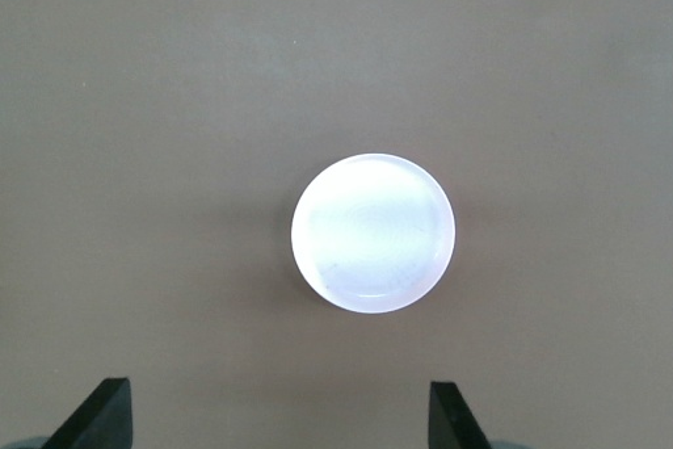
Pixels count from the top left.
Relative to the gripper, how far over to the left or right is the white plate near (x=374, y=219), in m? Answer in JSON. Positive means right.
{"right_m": 0.080}
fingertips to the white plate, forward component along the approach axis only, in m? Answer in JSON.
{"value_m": 0.426}
